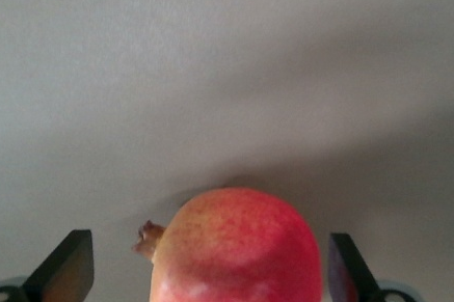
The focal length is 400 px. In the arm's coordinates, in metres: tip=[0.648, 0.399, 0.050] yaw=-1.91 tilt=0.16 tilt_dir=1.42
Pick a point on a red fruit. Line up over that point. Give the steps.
Red fruit: pixel (236, 261)
Where the gripper would land: (214, 242)
Offset right in the image: about 0.010 m
Offset up in the image: about -0.003 m
Image right, in the arm's axes = (cos(yaw), sin(yaw)) = (cos(-1.91), sin(-1.91)) = (-0.333, -0.943)
Image up, in the arm's axes = (-sin(yaw), cos(yaw)) = (0.943, -0.333)
Move = offset right * image right + offset up * image up = 0.010 * (-0.333, -0.943) + (-0.003) * (0.943, -0.333) = (-0.006, -0.008) m
New position = tip + move = (0.648, 0.399) + (-0.006, -0.008) = (0.642, 0.391) m
Length of the move = sqrt((-0.006)^2 + (-0.008)^2) = 0.010 m
Lined up already (within 0.02 m)? 0.010 < 0.02, so yes
